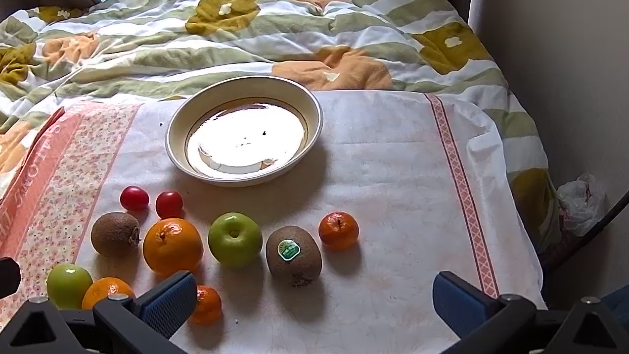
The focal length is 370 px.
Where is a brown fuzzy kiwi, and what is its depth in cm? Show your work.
Pixel: (294, 259)
Edges: (283, 227), (303, 285)
Size in pixels = √((303 − 283)² + (285 − 227)²) = 61 px
Actual size ≈ 5.8 cm
Distance from the camera = focal length × actual size / size in pixels = 370 × 5.8 / 61 = 35.2 cm
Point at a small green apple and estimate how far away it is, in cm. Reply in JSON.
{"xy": [68, 281], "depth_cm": 30.3}
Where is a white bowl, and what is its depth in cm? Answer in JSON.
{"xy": [247, 129], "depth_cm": 47.9}
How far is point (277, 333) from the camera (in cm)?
31.6
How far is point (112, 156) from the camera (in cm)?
47.2
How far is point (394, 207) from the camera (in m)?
0.401
